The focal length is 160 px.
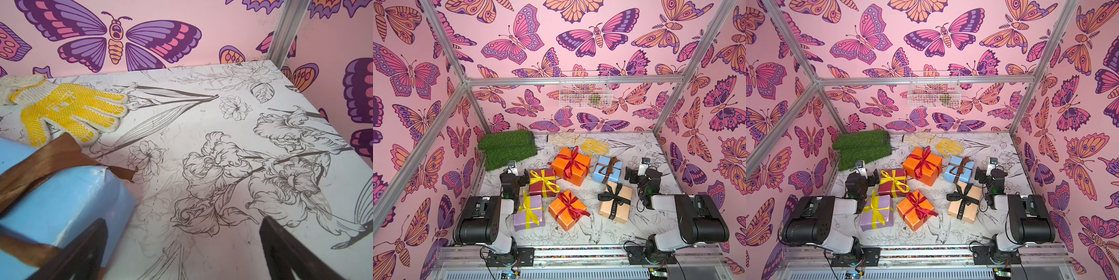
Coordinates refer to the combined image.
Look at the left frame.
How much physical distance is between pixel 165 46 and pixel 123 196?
35.1 centimetres

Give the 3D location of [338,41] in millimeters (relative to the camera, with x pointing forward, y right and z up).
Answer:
(276, 265, 159)

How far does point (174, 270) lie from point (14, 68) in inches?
21.63

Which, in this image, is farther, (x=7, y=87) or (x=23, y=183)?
(x=7, y=87)

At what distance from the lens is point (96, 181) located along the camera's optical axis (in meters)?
0.120

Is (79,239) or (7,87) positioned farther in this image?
(7,87)

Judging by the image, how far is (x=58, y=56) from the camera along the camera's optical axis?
1.212ft

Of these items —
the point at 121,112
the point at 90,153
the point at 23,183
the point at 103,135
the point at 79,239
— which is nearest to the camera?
the point at 79,239

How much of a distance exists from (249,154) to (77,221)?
0.205m

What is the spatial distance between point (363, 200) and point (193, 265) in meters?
0.205

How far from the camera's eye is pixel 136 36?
0.360 meters

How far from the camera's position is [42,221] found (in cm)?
10.0

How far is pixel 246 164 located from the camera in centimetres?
21.6

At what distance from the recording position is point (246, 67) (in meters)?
0.375

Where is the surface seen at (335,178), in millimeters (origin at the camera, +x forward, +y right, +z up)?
(202, 186, -45)

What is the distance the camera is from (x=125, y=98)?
0.984ft

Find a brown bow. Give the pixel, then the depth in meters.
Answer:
[36, 162], 0.116 meters

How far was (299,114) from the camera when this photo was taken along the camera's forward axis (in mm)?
273
